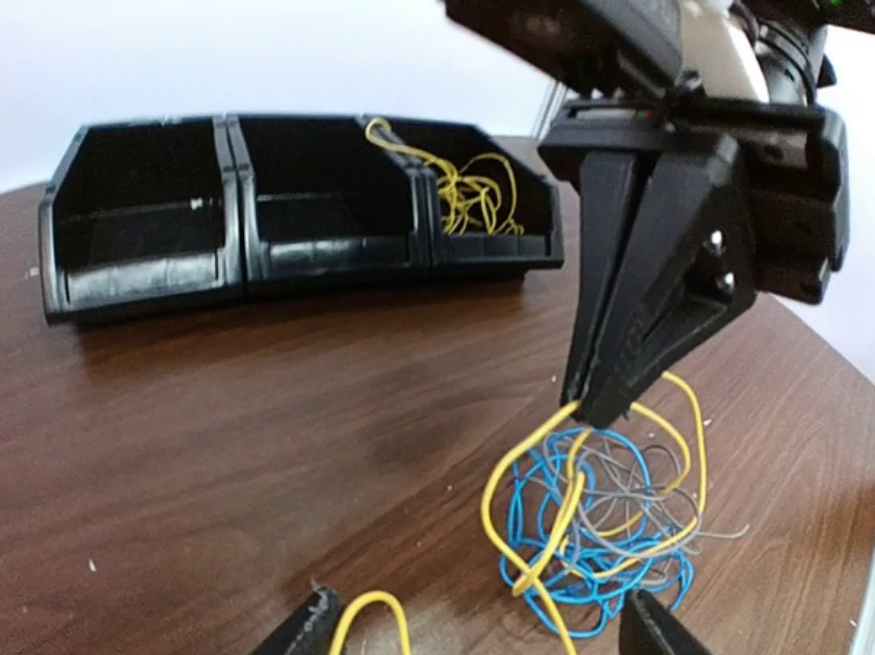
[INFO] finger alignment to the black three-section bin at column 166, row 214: Left 10.2 inches, then up 2.4 inches.
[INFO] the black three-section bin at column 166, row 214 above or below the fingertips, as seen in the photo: Above.
